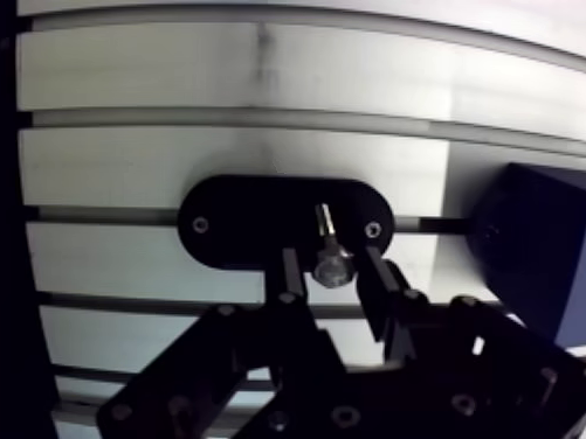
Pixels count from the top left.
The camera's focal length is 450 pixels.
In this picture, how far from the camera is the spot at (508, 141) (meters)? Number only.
0.225

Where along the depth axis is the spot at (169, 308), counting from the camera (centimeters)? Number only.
23.3

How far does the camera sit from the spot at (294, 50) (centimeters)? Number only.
19.8

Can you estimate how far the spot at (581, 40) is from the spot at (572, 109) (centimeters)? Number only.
4.2

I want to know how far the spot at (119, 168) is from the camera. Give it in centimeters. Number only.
20.6

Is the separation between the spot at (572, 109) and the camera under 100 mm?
No.

